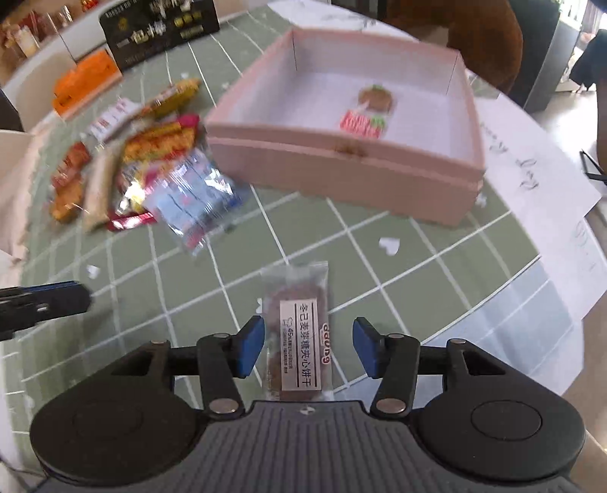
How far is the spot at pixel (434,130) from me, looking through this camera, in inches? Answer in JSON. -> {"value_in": 9.7}
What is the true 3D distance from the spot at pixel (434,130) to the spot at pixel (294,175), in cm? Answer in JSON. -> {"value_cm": 15.9}
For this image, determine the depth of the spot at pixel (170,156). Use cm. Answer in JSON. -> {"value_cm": 23.9}
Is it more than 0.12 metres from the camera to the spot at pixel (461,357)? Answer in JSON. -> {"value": false}
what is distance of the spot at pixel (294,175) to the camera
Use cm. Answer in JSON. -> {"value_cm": 20.7}
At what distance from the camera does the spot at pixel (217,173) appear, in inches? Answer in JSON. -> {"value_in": 8.7}
